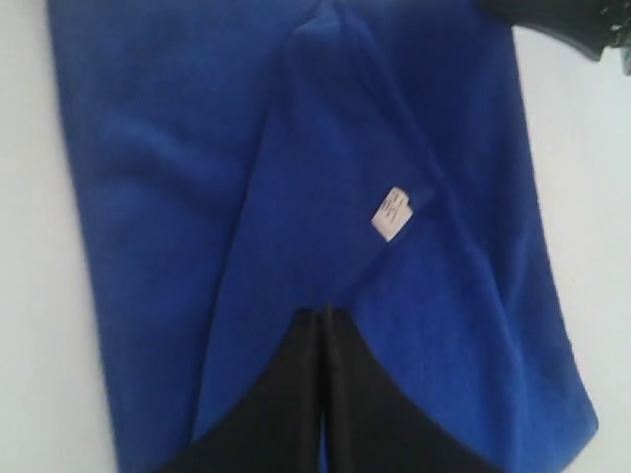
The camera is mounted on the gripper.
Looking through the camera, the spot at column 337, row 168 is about 27.2 cm away.
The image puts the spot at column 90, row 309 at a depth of 20.2 cm.
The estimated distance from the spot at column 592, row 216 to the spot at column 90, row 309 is 38.8 cm.
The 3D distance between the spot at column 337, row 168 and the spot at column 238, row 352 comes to 11.3 cm.
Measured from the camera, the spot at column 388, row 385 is 8.2 cm away.
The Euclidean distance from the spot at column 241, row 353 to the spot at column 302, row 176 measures 9.7 cm.
